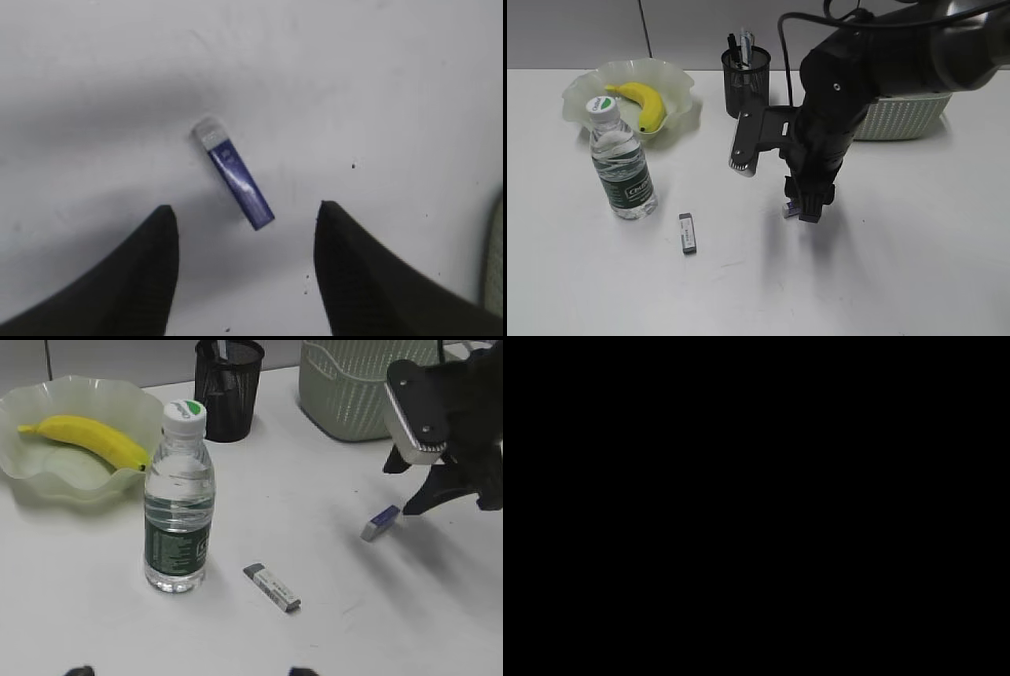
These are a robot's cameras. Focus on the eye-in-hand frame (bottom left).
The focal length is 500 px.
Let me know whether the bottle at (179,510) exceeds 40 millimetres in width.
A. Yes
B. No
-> A
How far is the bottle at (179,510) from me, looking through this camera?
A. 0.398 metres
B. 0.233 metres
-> A
